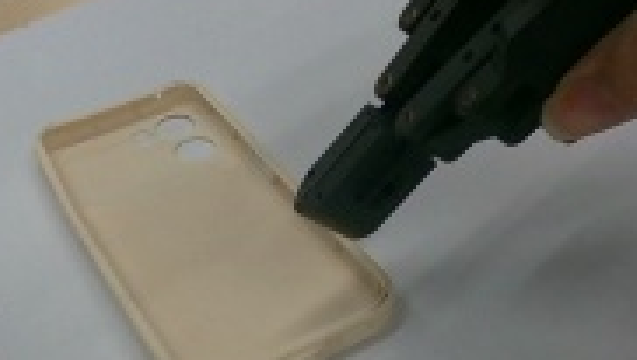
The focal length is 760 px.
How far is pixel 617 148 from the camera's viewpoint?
334 millimetres

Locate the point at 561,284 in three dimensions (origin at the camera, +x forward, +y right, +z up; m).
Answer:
(0.269, 0.085, -0.037)

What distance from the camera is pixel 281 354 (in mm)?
234

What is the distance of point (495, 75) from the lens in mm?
202

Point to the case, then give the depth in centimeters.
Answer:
[215,239], 28.6 centimeters

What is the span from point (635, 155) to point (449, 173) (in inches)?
3.14

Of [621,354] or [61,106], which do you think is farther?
[61,106]

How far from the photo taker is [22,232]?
293mm

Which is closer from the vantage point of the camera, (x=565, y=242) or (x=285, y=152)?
(x=565, y=242)

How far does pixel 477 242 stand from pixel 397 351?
0.205 ft

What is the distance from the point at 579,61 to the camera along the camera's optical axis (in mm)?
198

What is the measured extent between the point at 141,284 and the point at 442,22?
13.5 centimetres

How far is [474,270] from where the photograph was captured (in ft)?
0.903

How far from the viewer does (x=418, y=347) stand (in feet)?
0.809

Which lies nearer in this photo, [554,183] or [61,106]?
[554,183]

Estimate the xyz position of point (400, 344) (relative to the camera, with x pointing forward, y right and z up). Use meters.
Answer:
(0.247, 0.027, -0.054)

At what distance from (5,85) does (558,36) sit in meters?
0.288

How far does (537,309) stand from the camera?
10.23 inches
